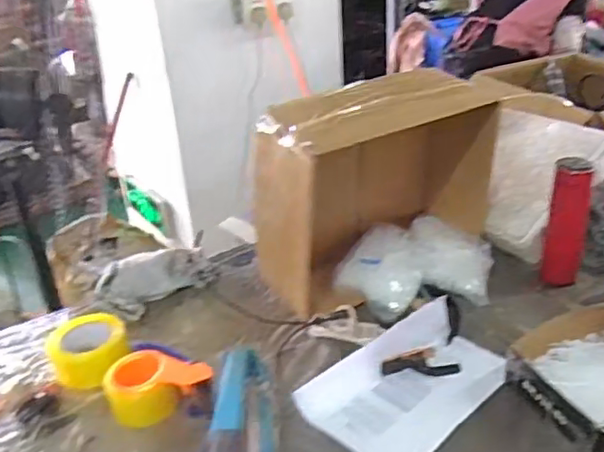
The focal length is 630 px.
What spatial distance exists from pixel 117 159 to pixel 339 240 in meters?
1.204

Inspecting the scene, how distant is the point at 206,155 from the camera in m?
1.881

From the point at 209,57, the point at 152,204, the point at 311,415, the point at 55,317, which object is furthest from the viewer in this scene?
the point at 152,204

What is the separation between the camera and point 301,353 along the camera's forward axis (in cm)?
101.0

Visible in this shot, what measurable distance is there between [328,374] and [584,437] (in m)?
0.354

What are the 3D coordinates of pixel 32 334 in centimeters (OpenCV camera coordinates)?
(-47.3, 19.0, 109.8)

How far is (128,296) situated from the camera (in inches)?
44.68

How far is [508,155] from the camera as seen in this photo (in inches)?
48.85

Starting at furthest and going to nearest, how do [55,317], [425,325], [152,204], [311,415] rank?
[152,204]
[55,317]
[425,325]
[311,415]

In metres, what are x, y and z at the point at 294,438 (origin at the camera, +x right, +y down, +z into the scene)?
(-0.010, 0.289, 0.850)

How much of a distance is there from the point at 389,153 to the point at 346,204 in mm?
128

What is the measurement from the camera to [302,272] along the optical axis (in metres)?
1.002

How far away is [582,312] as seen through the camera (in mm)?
1004

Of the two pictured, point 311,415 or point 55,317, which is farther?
point 55,317

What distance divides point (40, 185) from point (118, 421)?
0.711 metres

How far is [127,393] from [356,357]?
34.3 cm

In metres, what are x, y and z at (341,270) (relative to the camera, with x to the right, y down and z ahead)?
(0.072, 0.081, 1.133)

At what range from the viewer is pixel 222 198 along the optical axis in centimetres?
194.1

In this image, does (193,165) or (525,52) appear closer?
(193,165)

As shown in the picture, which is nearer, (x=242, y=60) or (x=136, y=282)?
(x=136, y=282)

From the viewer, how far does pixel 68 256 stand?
151.7cm

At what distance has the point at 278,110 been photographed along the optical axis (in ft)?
3.380

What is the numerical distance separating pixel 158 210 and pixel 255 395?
4.352ft
